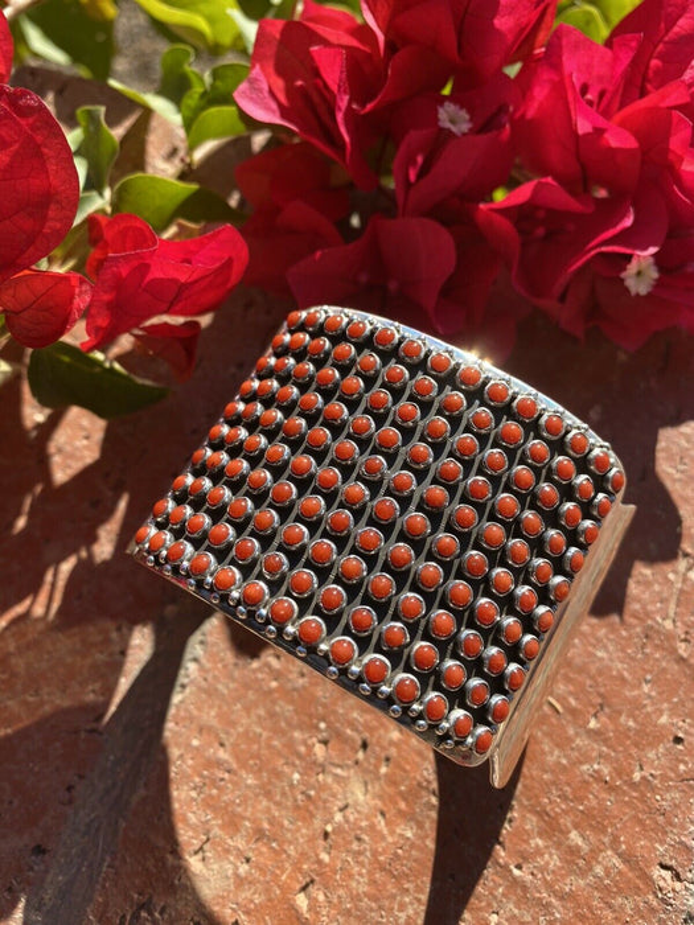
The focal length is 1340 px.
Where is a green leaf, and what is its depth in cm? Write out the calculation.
Position in the image: (87, 382)
Opposite edges: (29, 366), (157, 401)
Size in pixels = √((157 - 29)² + (401 - 366)²) = 133 px
Actual size ≈ 2.1 cm
Depth = focal length × actual size / size in pixels = 1340 × 2.1 / 133 = 21.2 cm
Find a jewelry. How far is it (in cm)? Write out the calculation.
Position in the image: (399, 525)
Opposite edges: (225, 414), (570, 632)
Size in pixels = √((570 - 225)² + (632 - 414)²) = 408 px
Actual size ≈ 6.1 cm
Depth = focal length × actual size / size in pixels = 1340 × 6.1 / 408 = 20.0 cm
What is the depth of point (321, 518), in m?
0.198
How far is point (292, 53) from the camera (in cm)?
21.3
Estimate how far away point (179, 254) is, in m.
0.202
